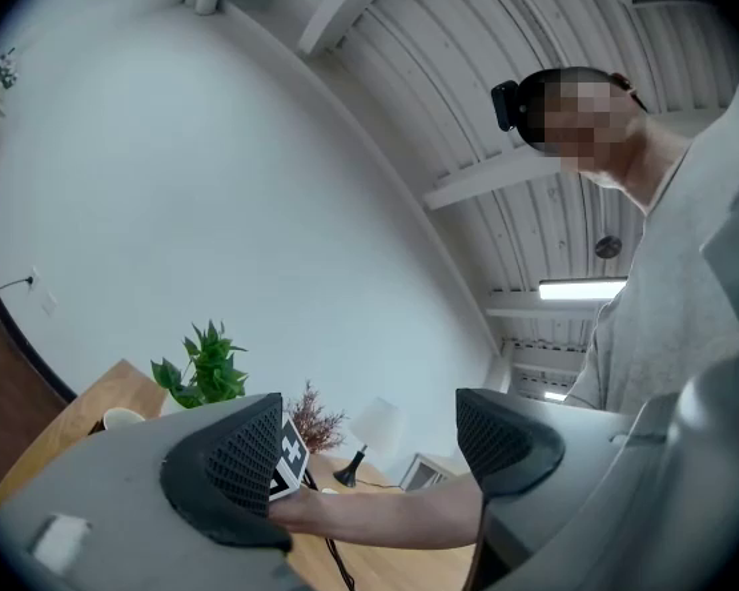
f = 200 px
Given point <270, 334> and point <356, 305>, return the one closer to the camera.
Point <270, 334>
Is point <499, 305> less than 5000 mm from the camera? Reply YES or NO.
YES
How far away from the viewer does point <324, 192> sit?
About 1222 mm
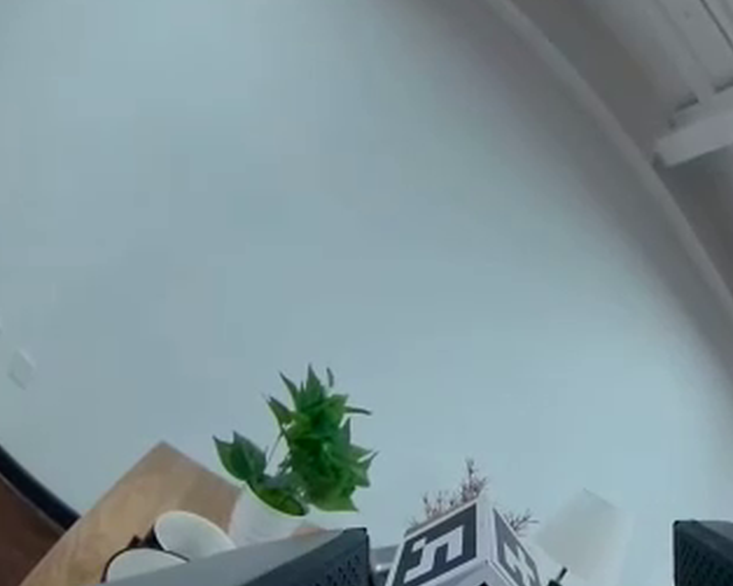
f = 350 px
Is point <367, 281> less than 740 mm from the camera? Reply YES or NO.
NO
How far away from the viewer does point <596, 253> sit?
About 1282 mm
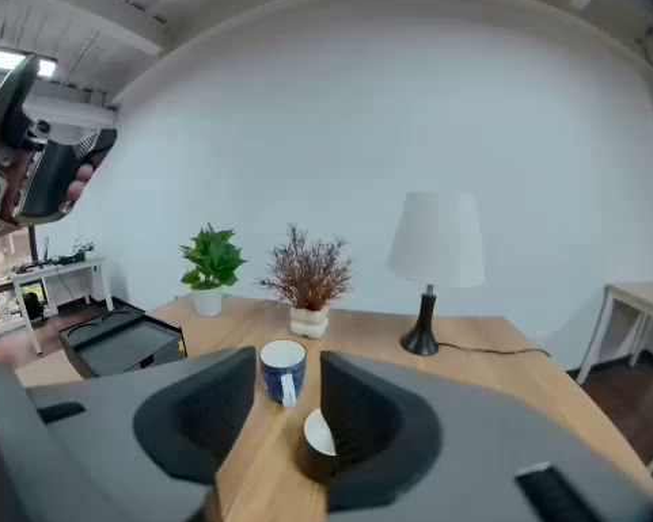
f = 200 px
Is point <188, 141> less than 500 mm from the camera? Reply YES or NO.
NO
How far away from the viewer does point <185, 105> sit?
About 1126 mm
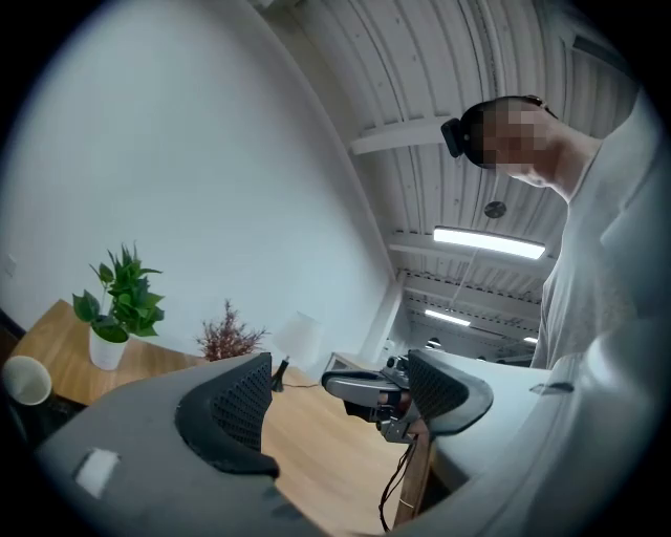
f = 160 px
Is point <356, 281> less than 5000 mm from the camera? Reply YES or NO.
YES
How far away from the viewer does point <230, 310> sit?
About 439 mm
